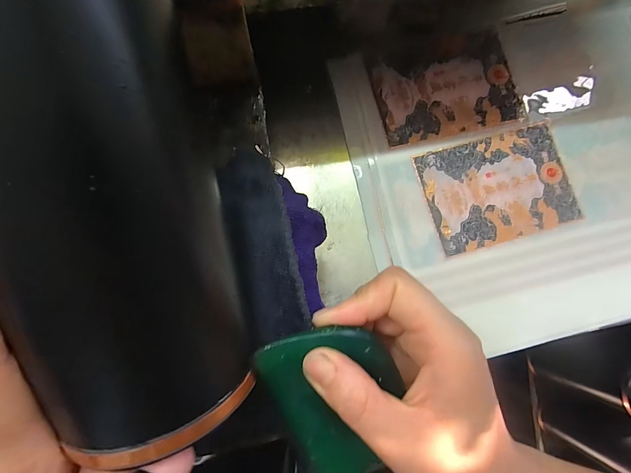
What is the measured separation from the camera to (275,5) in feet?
0.59

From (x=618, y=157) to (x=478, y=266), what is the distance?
17.9cm

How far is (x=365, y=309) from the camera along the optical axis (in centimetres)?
14.7

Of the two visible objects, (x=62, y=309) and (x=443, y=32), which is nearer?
(x=62, y=309)

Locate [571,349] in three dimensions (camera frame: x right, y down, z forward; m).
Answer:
(0.408, 0.181, 0.513)

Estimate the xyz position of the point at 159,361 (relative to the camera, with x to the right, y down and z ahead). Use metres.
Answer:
(-0.059, 0.047, 0.122)

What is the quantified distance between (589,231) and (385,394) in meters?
0.28

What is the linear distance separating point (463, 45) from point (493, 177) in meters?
0.13

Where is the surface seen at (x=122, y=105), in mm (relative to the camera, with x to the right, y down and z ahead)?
(-60, -41, 100)

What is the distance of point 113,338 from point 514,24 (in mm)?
409

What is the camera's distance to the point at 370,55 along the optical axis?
11.80 inches

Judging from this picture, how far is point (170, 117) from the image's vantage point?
11.4 centimetres

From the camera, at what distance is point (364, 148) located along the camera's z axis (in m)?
0.29

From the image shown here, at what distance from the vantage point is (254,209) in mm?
181

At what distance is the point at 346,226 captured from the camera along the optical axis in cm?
28.5

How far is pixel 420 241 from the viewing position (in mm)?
282

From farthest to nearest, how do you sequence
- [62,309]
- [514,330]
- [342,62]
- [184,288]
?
[342,62] → [514,330] → [184,288] → [62,309]

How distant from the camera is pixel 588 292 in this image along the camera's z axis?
277mm

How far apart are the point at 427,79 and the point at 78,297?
31.6 cm

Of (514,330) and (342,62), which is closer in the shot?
(514,330)

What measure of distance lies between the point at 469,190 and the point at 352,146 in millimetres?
114

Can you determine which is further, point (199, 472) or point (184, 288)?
point (199, 472)

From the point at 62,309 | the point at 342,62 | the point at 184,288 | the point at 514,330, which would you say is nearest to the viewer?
the point at 62,309
